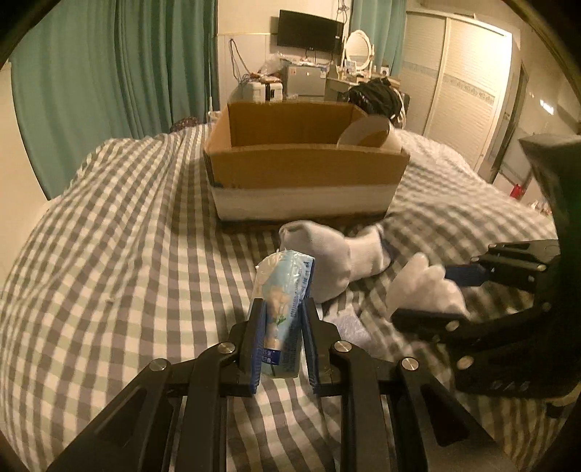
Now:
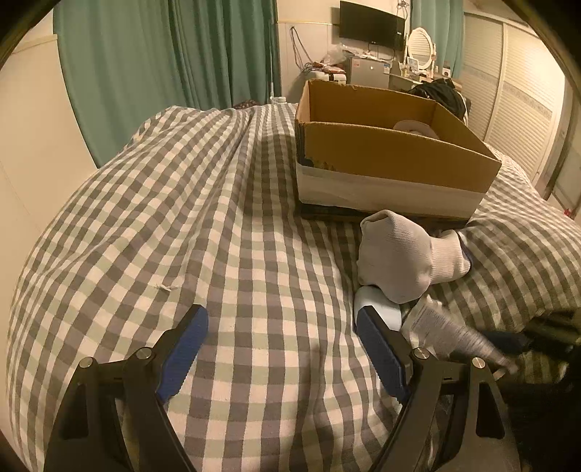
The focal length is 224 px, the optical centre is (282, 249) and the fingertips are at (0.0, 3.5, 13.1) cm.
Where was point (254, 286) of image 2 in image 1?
[180, 294]
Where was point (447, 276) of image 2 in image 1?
[367, 273]
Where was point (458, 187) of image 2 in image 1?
[369, 184]
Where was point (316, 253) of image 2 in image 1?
[235, 263]
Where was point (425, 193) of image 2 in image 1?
[334, 196]
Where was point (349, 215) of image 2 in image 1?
[267, 224]
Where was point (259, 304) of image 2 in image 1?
[184, 308]
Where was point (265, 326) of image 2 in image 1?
[190, 326]
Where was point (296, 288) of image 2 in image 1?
[217, 293]
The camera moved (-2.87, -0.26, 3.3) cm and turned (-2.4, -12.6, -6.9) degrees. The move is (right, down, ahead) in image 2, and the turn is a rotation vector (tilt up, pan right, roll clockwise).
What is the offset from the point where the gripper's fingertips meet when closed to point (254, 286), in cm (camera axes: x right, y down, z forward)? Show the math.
Match in image 1: (180, 294)
Lens distortion: too large to triangulate
Depth ≈ 14.2 cm
Right of the camera = (x - centre x) * depth / focal length = (254 - 282) * 14.2 / 224 = -1.8 cm
Down from the camera = (y - centre y) * depth / focal length = (286 - 249) * 14.2 / 224 = 2.3 cm
From the fingertips = (right, down, depth) - fingertips = (-1.8, 2.3, 14.2) - (0.0, 3.5, 13.1) = (-1.8, -1.2, 1.1) cm
If I closed now, would that point be between the fingertips? maybe
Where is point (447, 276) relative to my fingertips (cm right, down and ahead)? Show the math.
Match in image 1: (367, 273)
Lens distortion: too large to triangulate
Depth ≈ 17.4 cm
Right of the camera ≈ 16.2 cm
Down from the camera ≈ 2.7 cm
From the fingertips = (right, down, depth) - fingertips = (16.2, 2.7, 17.4) - (0.0, 3.5, 13.1) = (16.2, -0.8, 4.3) cm
If I closed now, would that point be between the fingertips? no
